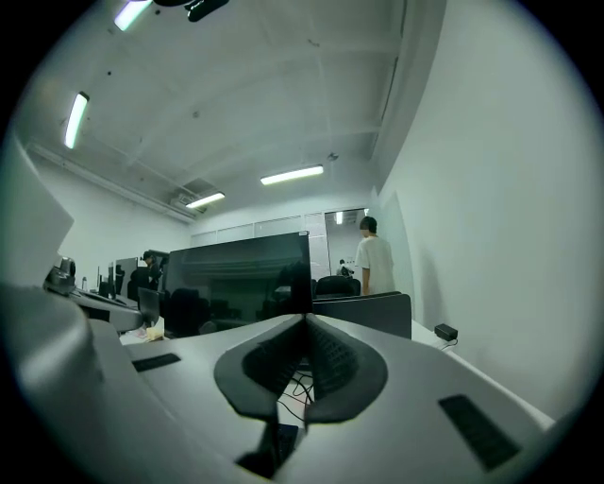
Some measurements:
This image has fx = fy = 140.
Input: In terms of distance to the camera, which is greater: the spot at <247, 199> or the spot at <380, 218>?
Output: The spot at <247, 199> is the more distant one.
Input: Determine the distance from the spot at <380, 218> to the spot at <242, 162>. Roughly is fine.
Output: Straight line: 359 centimetres.
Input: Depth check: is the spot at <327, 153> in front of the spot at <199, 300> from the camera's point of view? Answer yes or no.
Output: no
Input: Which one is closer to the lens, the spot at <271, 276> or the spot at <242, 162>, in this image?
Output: It's the spot at <271, 276>.
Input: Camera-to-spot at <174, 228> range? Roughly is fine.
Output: Looks like 383 centimetres.
